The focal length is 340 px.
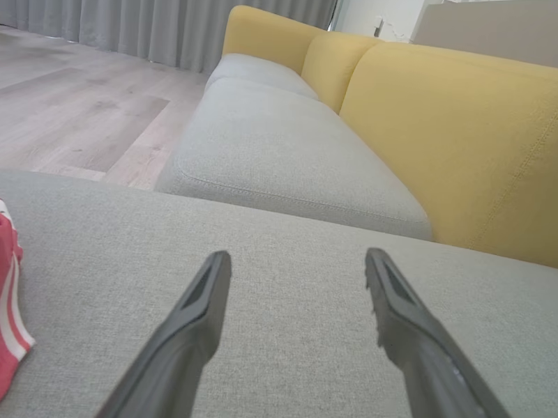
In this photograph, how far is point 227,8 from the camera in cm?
334.4

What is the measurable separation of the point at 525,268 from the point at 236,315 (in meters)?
0.495

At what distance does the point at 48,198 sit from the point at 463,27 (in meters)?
1.564

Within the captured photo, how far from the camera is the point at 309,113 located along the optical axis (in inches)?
46.12

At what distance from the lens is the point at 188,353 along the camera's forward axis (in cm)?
7.1

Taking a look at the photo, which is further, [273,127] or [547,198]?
[273,127]

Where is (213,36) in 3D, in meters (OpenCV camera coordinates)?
(-0.633, -1.683, 3.447)

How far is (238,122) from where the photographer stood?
2.814 ft

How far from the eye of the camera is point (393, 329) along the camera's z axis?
0.079 metres

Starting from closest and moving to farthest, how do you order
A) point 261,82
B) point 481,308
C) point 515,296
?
point 481,308 < point 515,296 < point 261,82

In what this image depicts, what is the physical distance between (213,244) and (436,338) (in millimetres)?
302

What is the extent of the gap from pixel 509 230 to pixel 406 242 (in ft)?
1.015

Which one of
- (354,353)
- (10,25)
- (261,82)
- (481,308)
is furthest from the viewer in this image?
(10,25)

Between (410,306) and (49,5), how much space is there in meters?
4.203

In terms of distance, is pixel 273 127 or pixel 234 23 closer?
pixel 273 127

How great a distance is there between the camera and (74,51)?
2.976m

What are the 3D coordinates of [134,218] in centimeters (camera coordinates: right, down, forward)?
(-15.4, 1.0, 37.1)

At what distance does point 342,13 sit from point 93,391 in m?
3.565

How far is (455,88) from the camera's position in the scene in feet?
2.676

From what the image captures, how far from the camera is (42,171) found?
1.137 m

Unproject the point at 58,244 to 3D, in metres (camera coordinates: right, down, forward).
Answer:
(-0.194, 0.031, 0.304)

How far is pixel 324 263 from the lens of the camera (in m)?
0.367

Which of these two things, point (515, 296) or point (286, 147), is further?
point (286, 147)
